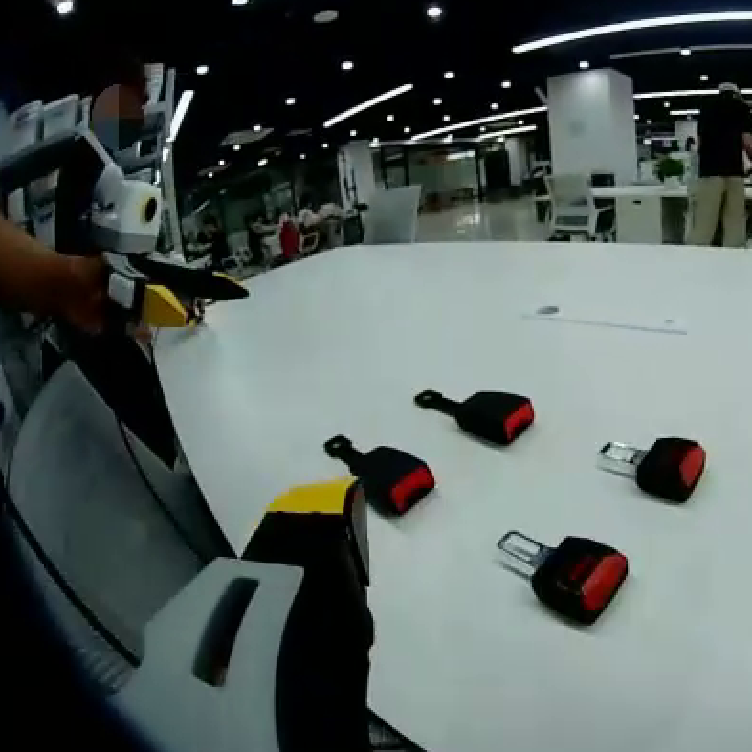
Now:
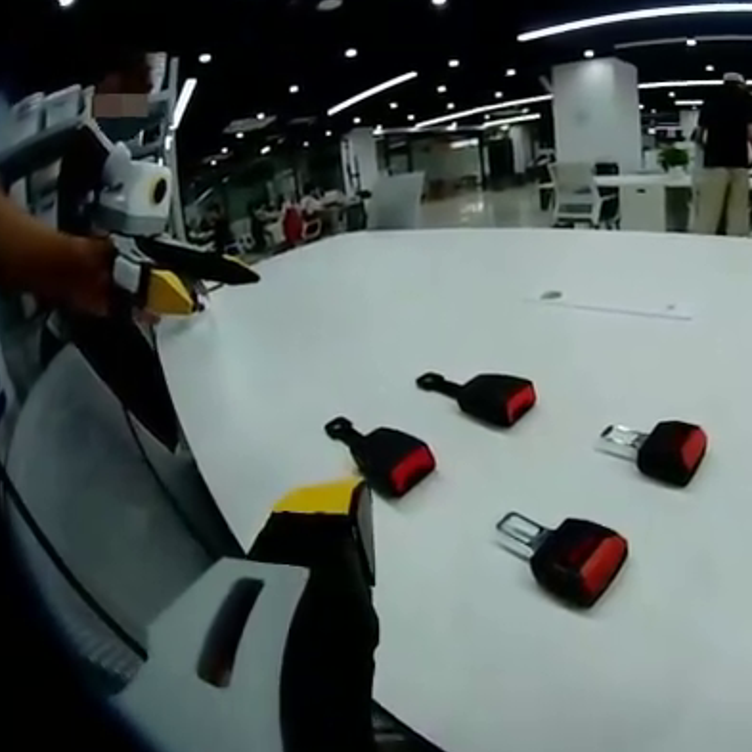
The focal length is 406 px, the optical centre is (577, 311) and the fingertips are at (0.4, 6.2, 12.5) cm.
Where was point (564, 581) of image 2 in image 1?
[565, 599]
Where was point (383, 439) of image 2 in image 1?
[382, 457]
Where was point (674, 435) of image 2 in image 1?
[672, 452]
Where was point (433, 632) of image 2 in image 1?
[433, 648]
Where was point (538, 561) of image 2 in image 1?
[539, 579]
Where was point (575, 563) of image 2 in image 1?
[575, 581]
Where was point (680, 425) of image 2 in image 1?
[678, 442]
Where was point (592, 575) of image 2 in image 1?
[592, 592]
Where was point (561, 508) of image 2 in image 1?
[561, 526]
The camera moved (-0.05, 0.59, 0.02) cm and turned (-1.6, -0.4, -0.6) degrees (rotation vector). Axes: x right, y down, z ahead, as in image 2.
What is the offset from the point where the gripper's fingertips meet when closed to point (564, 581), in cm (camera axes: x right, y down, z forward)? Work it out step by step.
Match in image 1: (565, 599)
Lens distortion: too large to triangulate
Depth ≈ 19.9 cm
Right of the camera ≈ -0.8 cm
Down from the camera ≈ 15.9 cm
Offset = (right, down, depth) − fingertips = (-0.8, 15.9, 19.9) − (0.4, 6.2, 12.5) = (-1.2, 9.7, 7.4) cm
Between the fingers? no
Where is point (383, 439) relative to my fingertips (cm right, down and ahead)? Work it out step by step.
Match in image 1: (382, 457)
Lens distortion: too large to triangulate
Depth ≈ 31.5 cm
Right of the camera ≈ -17.1 cm
Down from the camera ≈ 11.3 cm
Offset = (right, down, depth) − fingertips = (-17.1, 11.3, 31.5) − (0.4, 6.2, 12.5) = (-17.5, 5.1, 19.0) cm
Between the fingers? no
